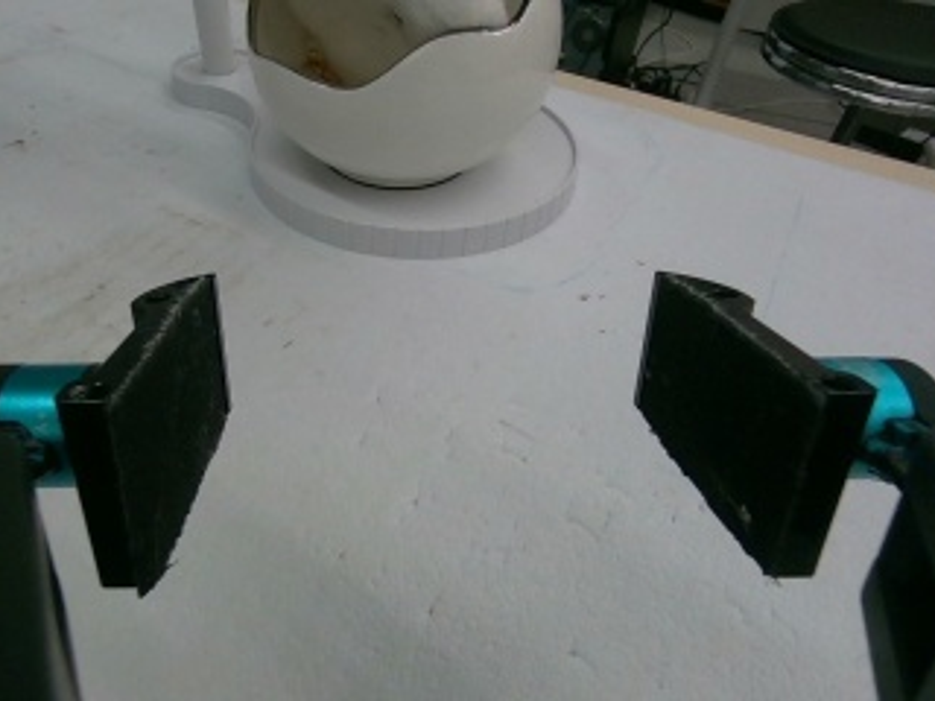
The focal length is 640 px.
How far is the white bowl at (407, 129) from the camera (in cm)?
26.5
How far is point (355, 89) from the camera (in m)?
0.233
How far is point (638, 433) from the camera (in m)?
0.212
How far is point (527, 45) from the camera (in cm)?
23.5
